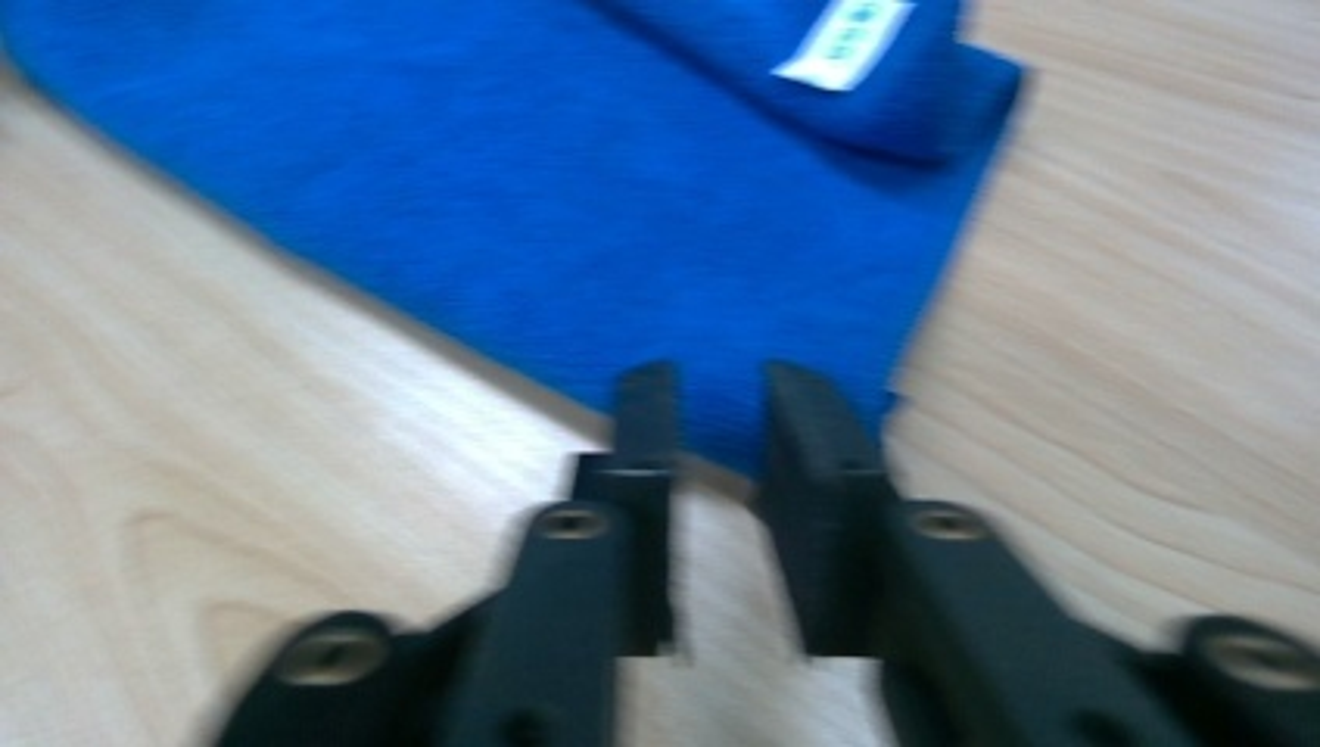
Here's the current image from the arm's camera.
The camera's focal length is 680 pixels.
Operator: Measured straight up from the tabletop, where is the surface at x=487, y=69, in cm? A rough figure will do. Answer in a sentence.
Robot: It's 0 centimetres up.
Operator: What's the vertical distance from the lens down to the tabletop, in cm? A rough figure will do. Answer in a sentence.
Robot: The camera is at 13 centimetres.
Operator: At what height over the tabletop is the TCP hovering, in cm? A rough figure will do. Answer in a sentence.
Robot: The tips are 3 centimetres up.
